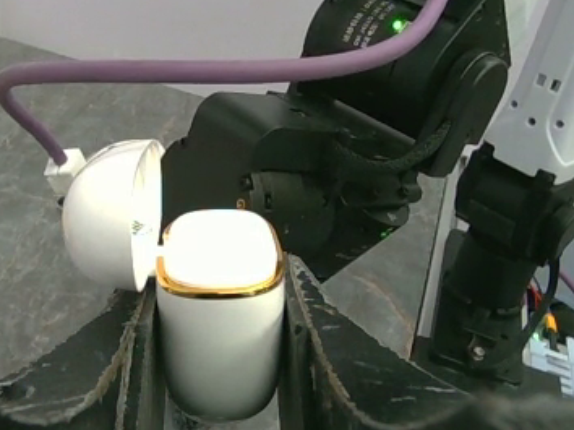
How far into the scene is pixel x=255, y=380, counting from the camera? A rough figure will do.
109 mm.

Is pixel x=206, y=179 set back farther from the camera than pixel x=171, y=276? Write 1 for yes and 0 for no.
1

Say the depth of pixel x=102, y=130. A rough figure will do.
715 mm.

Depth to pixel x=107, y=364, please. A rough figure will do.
86 mm.

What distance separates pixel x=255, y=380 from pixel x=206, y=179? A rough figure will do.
139 mm.

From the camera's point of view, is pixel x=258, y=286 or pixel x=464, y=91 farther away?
Pixel x=464, y=91.

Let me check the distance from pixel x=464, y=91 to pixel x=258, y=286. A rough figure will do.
183 mm.

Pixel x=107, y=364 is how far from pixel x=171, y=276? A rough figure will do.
23 mm.

